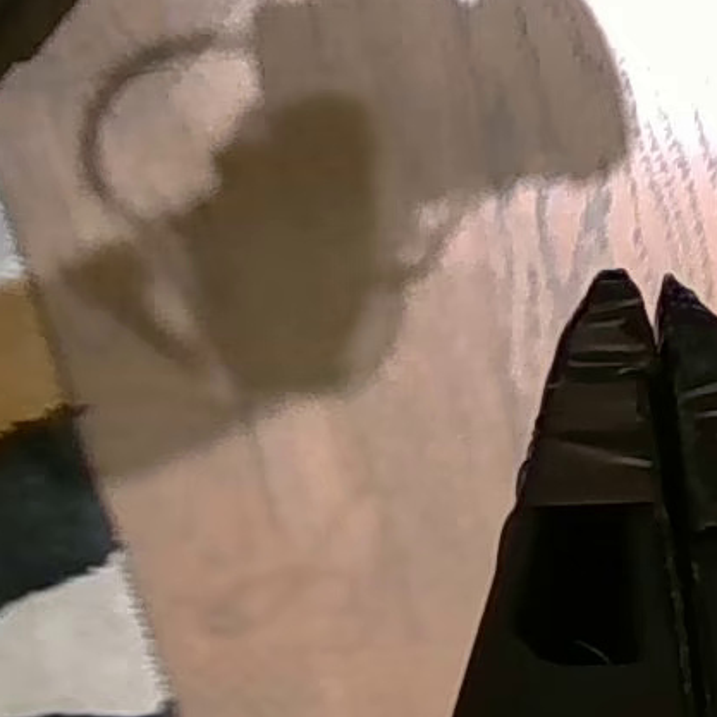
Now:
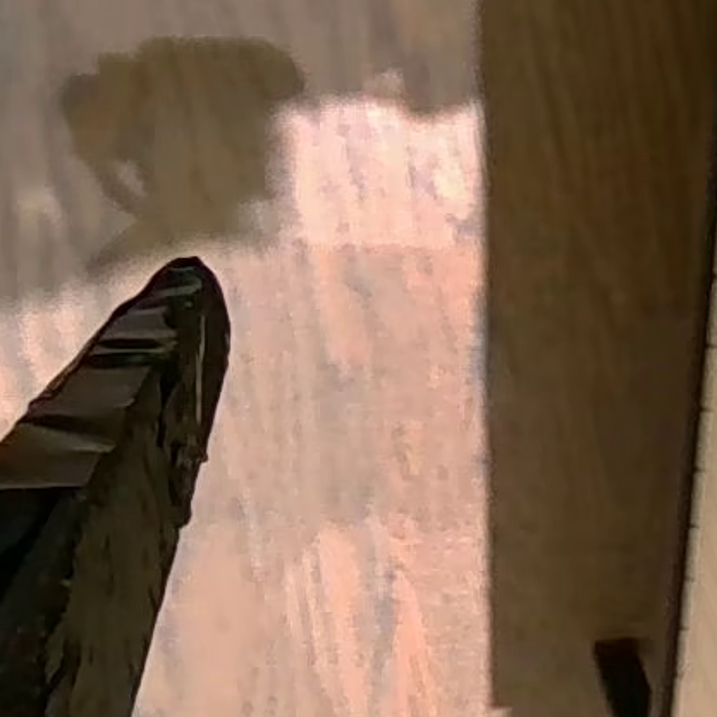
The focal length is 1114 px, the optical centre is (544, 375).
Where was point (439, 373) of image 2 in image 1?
out of view
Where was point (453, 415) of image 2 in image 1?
out of view
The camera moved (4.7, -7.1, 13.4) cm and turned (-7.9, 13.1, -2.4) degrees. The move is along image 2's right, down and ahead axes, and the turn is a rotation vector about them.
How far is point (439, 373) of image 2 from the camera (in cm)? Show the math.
Same point in image 1: out of view, so can't triangulate
Depth by eye ~ 43.7 cm
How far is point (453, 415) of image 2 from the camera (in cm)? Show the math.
Same point in image 1: out of view, so can't triangulate
Depth by eye ~ 44.7 cm
